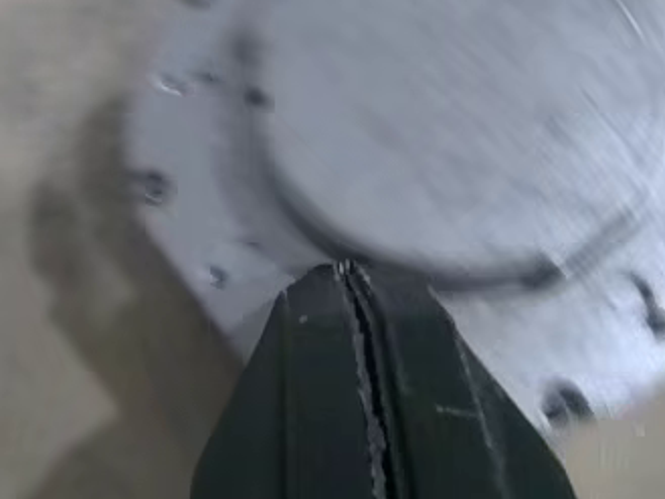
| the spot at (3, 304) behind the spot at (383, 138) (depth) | 2 cm |
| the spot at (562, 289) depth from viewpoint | 11 cm |
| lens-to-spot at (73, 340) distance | 13 cm |
